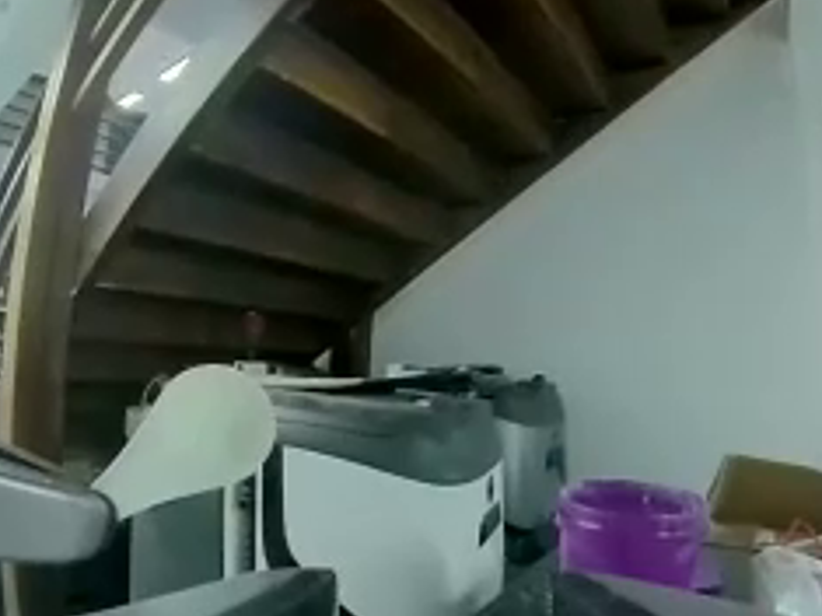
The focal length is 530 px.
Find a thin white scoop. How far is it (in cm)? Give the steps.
Location: (208, 432)
Opposite edges: (150, 411), (225, 486)
Size in pixels = sqrt((225 - 150)**2 + (486 - 411)**2) = 106 px
Real size ~ 4.0 cm
Depth = focal length * real size / size in pixels = 530 * 4.0 / 106 = 20.0 cm
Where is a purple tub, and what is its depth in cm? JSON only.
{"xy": [620, 526], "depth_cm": 49.2}
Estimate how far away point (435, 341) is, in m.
2.254
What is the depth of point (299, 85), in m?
1.187
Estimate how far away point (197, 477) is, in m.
0.188
